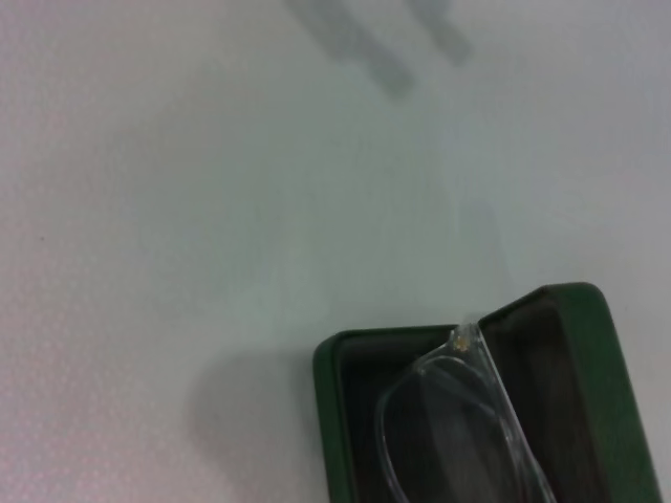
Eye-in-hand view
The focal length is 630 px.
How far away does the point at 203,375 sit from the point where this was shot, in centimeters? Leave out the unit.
22.7
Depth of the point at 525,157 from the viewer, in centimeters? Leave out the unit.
34.2
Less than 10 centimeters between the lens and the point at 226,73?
No
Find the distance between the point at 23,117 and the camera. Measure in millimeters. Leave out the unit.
225
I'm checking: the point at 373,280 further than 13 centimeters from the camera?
Yes
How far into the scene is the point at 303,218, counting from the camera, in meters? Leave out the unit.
0.268
